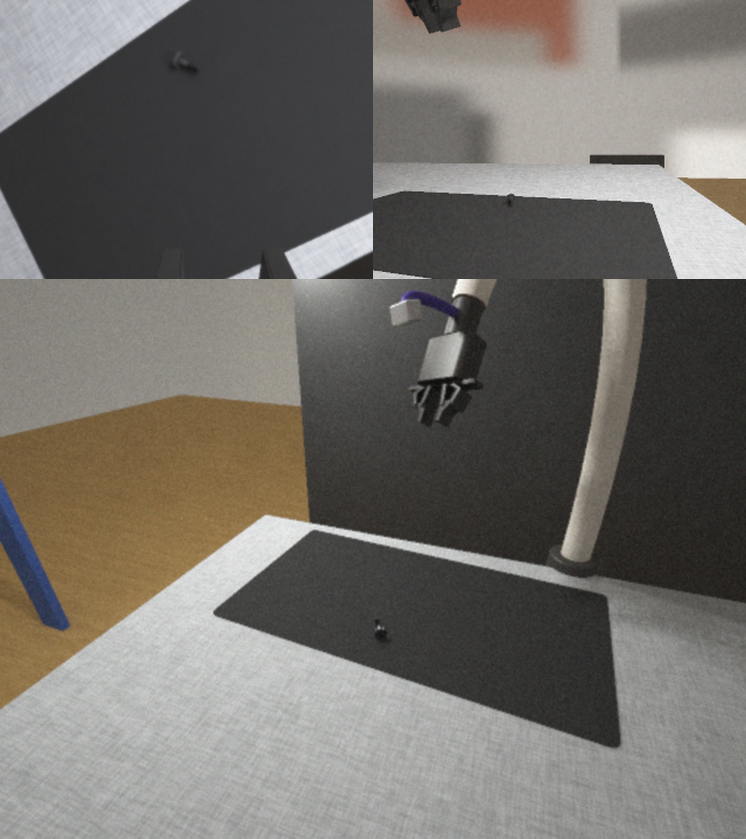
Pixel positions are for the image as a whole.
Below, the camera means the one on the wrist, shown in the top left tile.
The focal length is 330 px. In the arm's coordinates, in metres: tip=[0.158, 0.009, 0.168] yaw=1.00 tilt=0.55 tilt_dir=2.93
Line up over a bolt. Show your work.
Bolt: at (185, 63)
Going straight down, the gripper lands at: (251, 192)
Error right in the image ≈ -0.074 m
Error up in the image ≈ 0.151 m
Image right, in the arm's axes = (cos(yaw), sin(yaw)) = (cos(1.00), sin(1.00)) = (0.540, 0.841)
Image up, in the arm's axes = (-sin(yaw), cos(yaw)) = (-0.841, 0.540)
Move = error right × image right + error up × image up = -0.074 × (0.540, 0.841) + 0.151 × (-0.841, 0.540) = (-0.167, 0.019) m
New position = tip + move = (0.158, 0.009) + (-0.167, 0.019) = (-0.009, 0.028) m
Distance to move = √((-0.167)² + 0.019²) = 0.168 m
Lined up already (within 0.02 m)? 0.168 ≥ 0.02, so no
